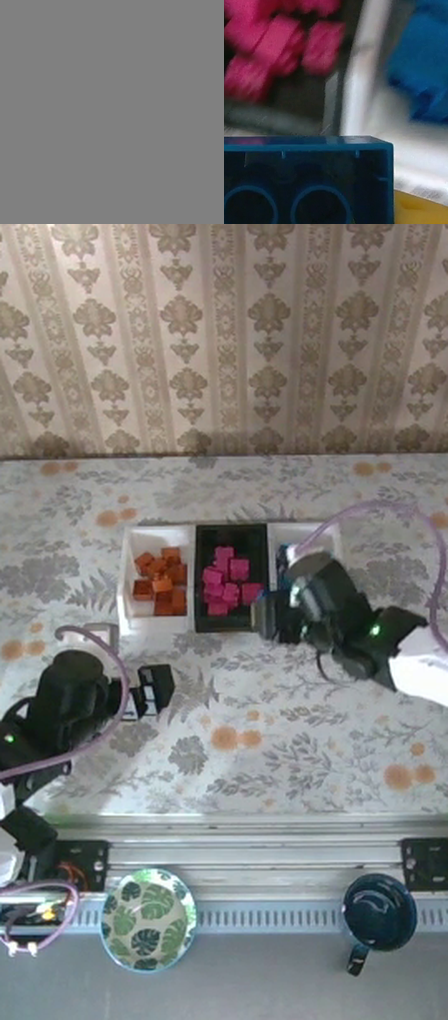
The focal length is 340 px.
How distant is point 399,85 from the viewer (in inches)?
8.16

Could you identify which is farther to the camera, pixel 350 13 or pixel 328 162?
pixel 350 13

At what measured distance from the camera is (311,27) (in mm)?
255

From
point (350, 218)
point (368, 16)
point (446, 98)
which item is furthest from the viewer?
point (446, 98)

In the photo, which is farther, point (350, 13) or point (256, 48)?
point (256, 48)

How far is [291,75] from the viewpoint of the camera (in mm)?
267

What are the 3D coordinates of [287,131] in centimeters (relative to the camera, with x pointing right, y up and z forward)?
(-3.1, -1.2, 21.9)

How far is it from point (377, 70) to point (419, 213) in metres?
0.12

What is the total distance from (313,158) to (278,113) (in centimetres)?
13.2

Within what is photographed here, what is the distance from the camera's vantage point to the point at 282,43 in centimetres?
24.1

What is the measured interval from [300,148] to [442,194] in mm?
184

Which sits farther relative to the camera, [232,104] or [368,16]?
[232,104]

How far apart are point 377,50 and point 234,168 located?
119 mm

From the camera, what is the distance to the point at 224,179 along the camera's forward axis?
0.284 feet

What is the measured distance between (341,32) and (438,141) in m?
0.10

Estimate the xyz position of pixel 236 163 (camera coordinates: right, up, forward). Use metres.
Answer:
(-0.025, -0.013, 0.087)

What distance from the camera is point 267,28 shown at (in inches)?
9.67

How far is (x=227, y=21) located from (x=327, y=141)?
0.20 meters

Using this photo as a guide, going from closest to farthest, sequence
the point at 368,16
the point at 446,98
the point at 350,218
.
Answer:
the point at 350,218, the point at 368,16, the point at 446,98

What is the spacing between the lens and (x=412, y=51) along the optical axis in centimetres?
19.2

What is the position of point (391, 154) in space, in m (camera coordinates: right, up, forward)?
(0.011, -0.009, 0.077)

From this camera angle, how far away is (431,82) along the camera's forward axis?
187 millimetres

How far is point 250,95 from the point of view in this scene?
0.806 ft
